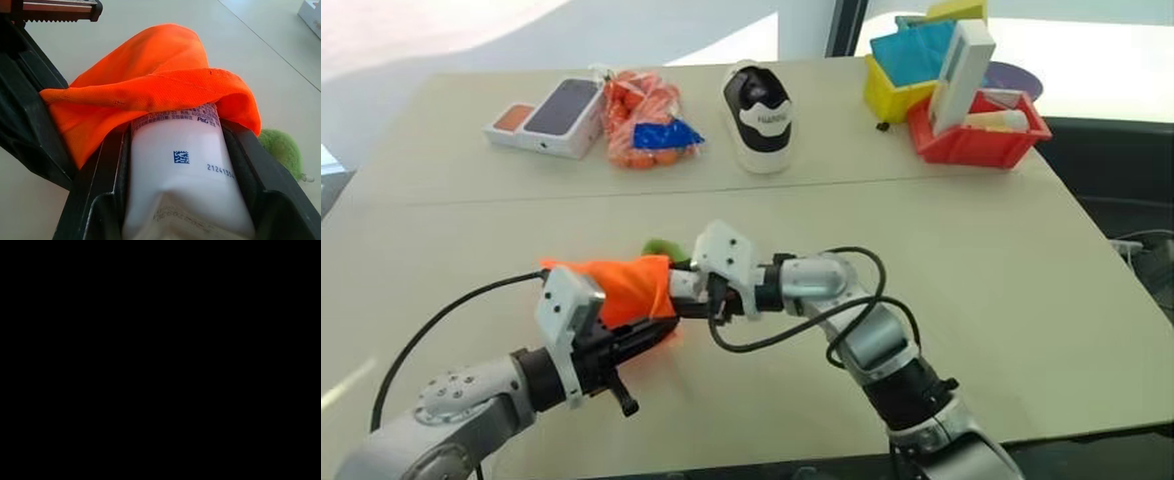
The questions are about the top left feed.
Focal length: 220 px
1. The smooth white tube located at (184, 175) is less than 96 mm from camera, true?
Yes
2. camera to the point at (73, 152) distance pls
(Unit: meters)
Roughly 0.079 m from the viewpoint.
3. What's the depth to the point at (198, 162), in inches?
The point at (198, 162) sits about 2.4 in away.
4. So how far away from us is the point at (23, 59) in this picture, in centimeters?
The depth is 8.9 cm.
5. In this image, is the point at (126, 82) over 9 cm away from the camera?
No
